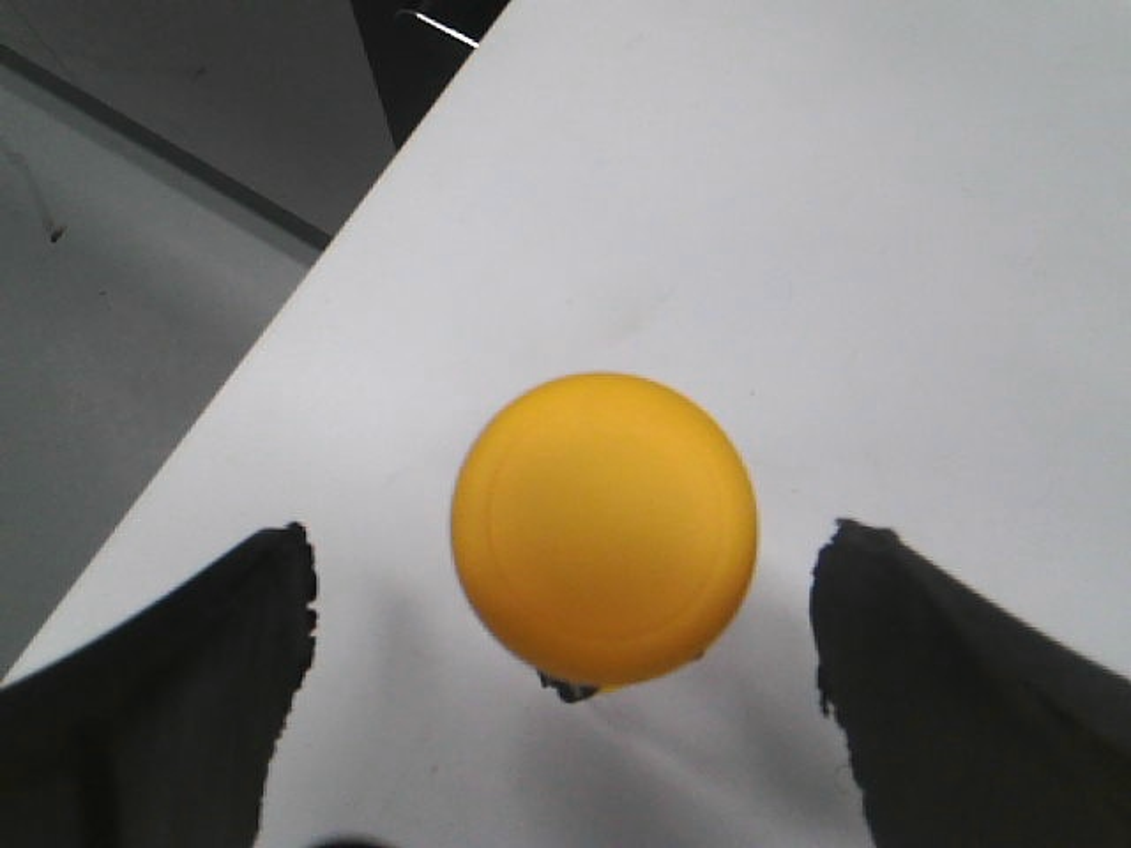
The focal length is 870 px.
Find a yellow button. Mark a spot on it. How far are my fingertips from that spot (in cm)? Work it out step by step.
Where the fingertips would meet: pixel (563, 635), depth ≈ 11.6 cm
Yellow button: pixel (607, 520), depth ≈ 10.8 cm
Ahead = object depth - fingertip depth = 10.8 - 11.6 = -0.8 cm
Right of the fingertips ≈ 0.5 cm
Down from the fingertips ≈ -1.7 cm
Distance = sqrt(ahead^2 + right^2 + down^2) = sqrt((-0.8)^2 + 0.5^2 + (-1.7)^2) = 1.9 cm
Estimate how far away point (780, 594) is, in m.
0.179
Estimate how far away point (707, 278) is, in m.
0.203
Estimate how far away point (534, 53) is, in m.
0.224
